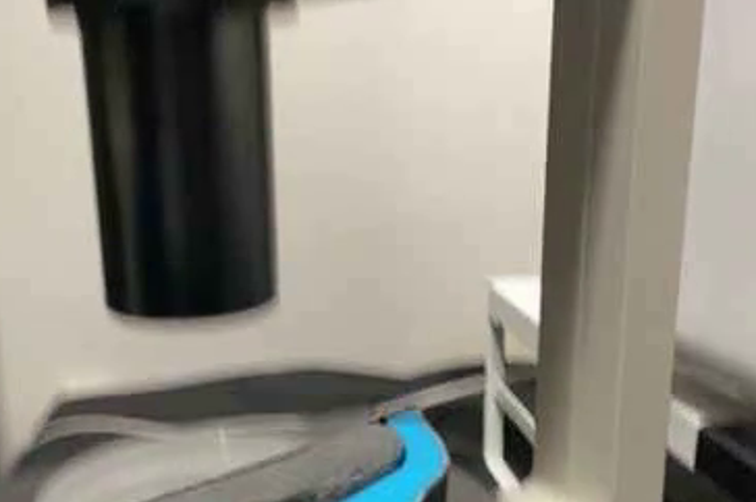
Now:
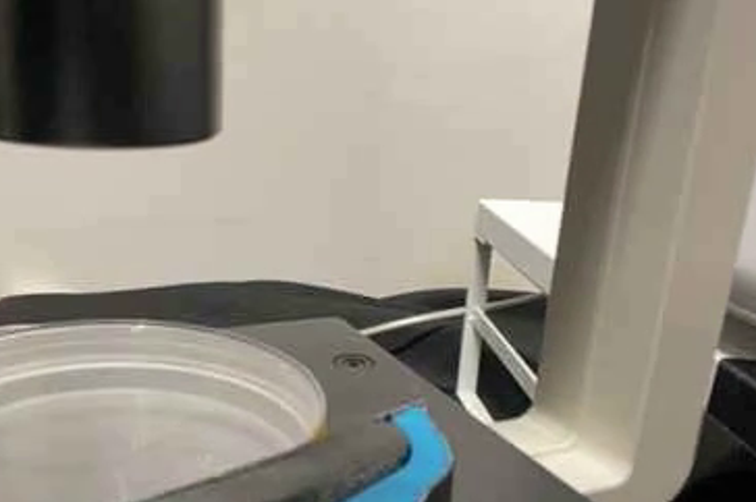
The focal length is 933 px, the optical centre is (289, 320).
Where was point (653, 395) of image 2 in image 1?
[621, 465]
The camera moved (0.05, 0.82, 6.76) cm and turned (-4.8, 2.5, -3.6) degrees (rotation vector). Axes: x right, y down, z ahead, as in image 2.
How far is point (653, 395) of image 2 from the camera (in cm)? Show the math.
In image 1: (621, 465)
Lens distortion: small
Corrected for the turn = (621, 465) rotated by (4.8, -2.5, 3.6) degrees = (566, 403)
Parallax in x = 566 - 653 = -87 px
Pixels from centre = 566 - 289 = 277 px
Depth = (focal length * move right - pixels from centre * move ahead) / parallax = (933 * 0.05 - 277 * 6.76) / (-87) = (46.65 - 1872.52) / (-87) = -1825.87 / (-87) = 21.0 cm
